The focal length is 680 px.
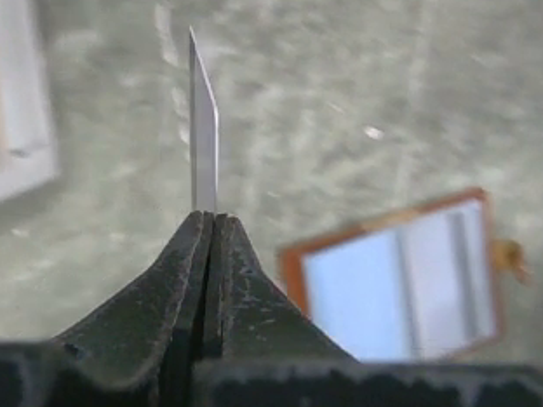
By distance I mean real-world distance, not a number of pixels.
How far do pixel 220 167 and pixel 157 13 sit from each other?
0.286ft

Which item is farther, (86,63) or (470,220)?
(470,220)

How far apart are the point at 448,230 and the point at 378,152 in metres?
0.070

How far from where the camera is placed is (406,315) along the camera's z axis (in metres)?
0.429

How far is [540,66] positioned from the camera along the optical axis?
1.559 feet

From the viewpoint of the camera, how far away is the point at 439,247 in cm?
43.5

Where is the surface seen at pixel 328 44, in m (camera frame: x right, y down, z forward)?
(0.032, -0.092, 0.388)

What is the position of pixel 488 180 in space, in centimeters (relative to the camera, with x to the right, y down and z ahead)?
(14.5, -1.6, 46.3)

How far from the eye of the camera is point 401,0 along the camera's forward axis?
16.16 inches

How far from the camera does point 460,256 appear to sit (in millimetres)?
444

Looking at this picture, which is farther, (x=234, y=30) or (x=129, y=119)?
(x=234, y=30)

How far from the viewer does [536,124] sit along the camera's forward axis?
0.479 metres

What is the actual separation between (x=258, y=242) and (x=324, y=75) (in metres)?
0.102

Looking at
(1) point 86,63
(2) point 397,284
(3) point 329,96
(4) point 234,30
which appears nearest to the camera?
(1) point 86,63

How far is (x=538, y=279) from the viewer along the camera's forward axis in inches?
19.58

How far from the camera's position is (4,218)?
314mm

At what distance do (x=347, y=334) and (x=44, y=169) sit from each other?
0.680ft

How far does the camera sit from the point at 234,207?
1.221ft

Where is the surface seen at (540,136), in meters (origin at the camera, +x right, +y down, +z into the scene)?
(0.188, -0.047, 0.482)

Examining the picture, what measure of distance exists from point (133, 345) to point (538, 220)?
460 millimetres

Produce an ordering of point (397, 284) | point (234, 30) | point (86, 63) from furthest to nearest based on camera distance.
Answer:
point (397, 284) → point (234, 30) → point (86, 63)

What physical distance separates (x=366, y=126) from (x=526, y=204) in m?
0.150

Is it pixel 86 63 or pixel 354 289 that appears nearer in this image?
pixel 86 63
